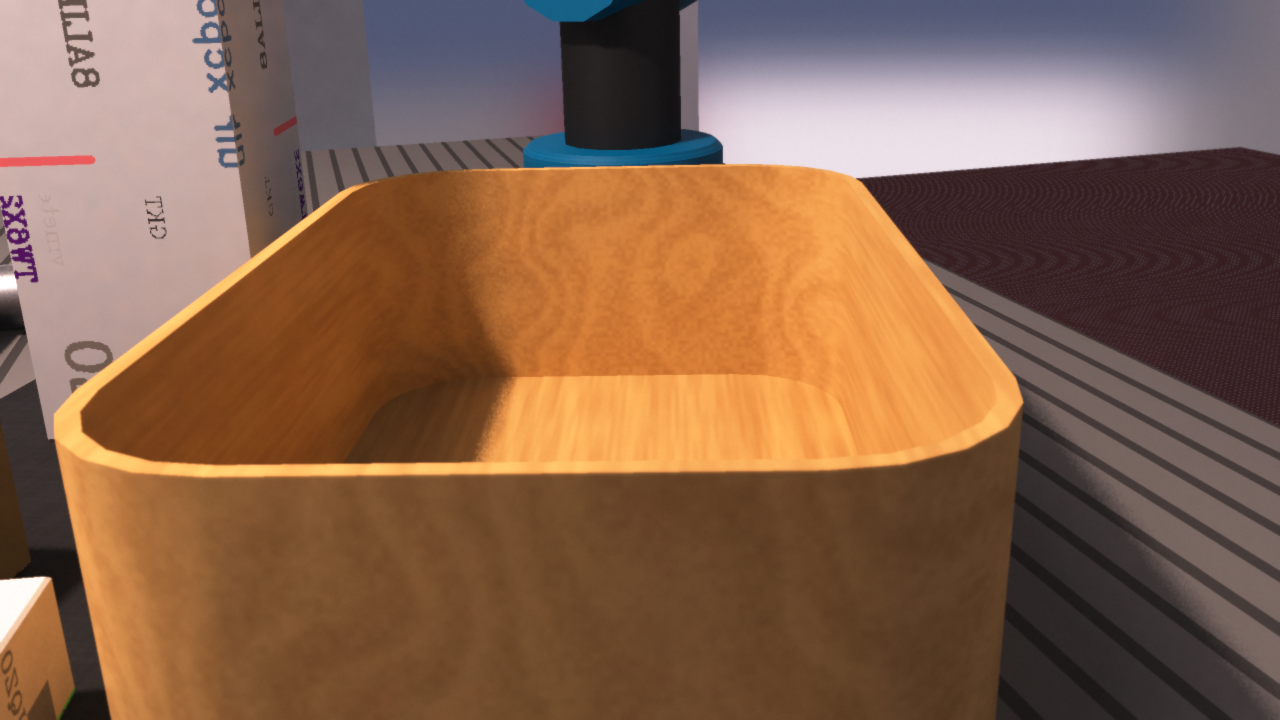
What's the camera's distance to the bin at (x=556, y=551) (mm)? About 169 mm.
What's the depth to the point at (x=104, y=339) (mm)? About 365 mm.
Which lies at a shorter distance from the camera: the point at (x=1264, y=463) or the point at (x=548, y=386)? The point at (x=1264, y=463).
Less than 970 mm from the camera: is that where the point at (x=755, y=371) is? Yes.
